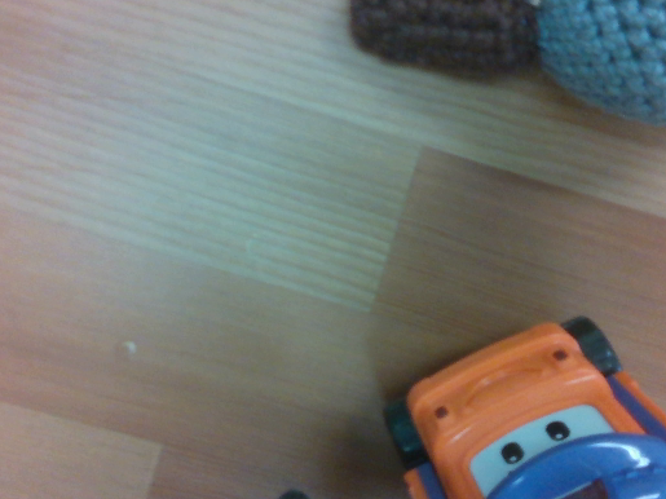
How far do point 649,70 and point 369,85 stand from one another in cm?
6.9

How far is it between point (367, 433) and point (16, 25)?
13.1 centimetres

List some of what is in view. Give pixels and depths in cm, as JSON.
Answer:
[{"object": "car", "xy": [532, 397], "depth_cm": 15.0}]

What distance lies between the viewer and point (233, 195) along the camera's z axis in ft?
0.635

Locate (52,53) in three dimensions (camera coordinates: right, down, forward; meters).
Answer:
(-0.067, -0.047, 0.190)

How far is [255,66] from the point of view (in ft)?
0.630

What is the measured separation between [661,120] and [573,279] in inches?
1.98

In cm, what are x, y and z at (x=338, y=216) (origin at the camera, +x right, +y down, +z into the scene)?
(0.1, -0.8, 19.5)

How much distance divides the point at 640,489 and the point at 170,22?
14.4cm

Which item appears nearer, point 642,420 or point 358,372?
point 642,420

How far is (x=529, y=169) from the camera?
197mm

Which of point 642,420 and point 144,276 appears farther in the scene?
point 144,276

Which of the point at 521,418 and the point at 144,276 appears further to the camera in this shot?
the point at 144,276

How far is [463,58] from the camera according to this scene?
0.176 metres

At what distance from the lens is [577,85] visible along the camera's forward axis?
0.552ft

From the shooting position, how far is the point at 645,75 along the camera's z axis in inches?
5.89

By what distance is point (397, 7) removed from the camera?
175mm

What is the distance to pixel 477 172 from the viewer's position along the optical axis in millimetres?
197
